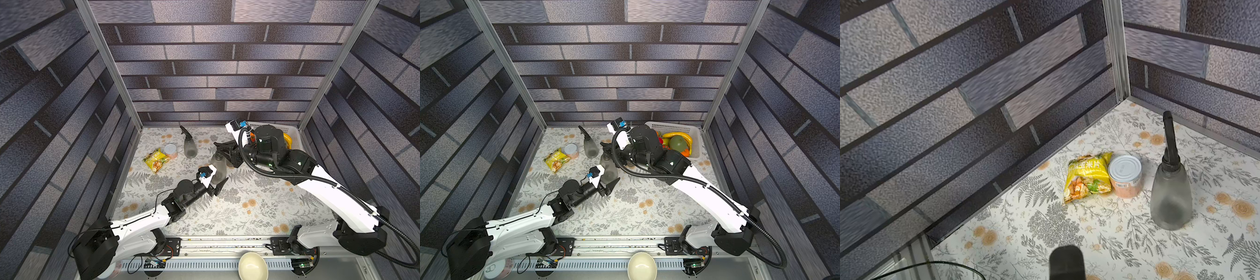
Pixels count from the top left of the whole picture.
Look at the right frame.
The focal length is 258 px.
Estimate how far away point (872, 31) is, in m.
0.444
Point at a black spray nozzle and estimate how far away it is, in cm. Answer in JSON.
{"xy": [1171, 143], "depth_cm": 41.9}
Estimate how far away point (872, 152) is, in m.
0.527
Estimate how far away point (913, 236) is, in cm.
67.1
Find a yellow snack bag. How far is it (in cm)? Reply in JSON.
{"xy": [1085, 176], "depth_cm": 62.0}
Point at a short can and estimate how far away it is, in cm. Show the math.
Location: (1125, 176)
Opposite edges: (1110, 175), (1142, 175)
Size in pixels = 1142 - 1110 = 32 px
True size ~ 7.1 cm
Distance = focal length * true size / size in pixels = 258 * 7.1 / 32 = 57.2 cm
